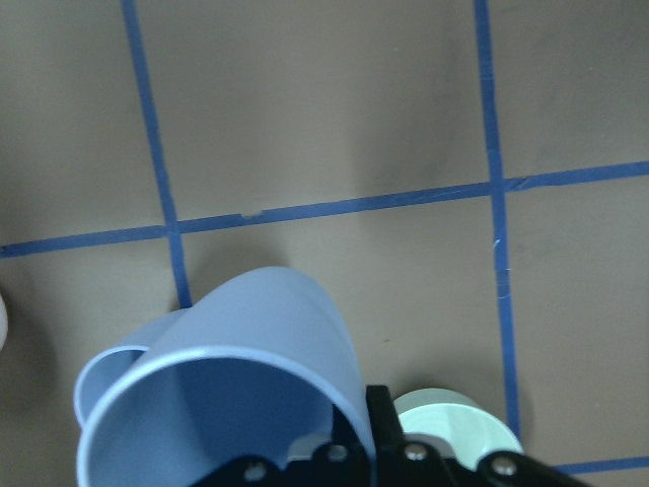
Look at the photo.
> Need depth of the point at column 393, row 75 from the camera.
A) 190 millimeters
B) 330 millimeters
B)
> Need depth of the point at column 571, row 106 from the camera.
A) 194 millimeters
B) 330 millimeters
B)
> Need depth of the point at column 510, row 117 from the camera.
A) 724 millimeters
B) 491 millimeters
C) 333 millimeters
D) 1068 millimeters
C)
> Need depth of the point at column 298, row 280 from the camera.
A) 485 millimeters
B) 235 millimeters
B)
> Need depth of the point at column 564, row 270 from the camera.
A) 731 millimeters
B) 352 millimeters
B)
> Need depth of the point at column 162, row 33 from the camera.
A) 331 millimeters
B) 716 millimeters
A)
